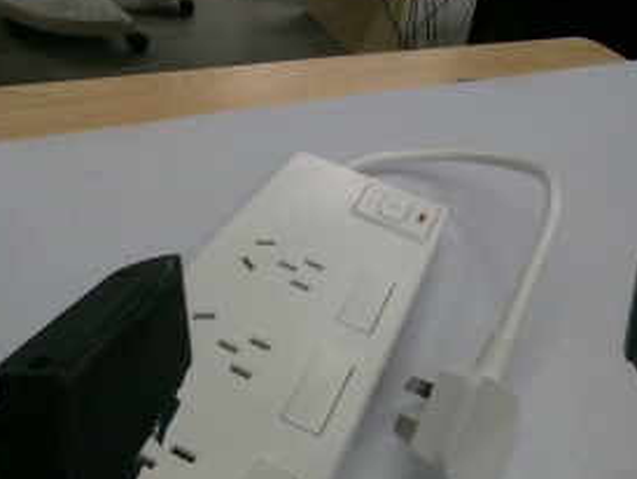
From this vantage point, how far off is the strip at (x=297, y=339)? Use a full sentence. The camera sees the strip at (x=297, y=339) at a depth of 7.2 inches.
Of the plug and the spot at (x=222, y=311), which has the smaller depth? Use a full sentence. Measured from the camera, the closer of the plug and the spot at (x=222, y=311) is the plug.
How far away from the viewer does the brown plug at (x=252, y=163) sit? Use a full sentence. This image doesn't seem to have a brown plug in it.
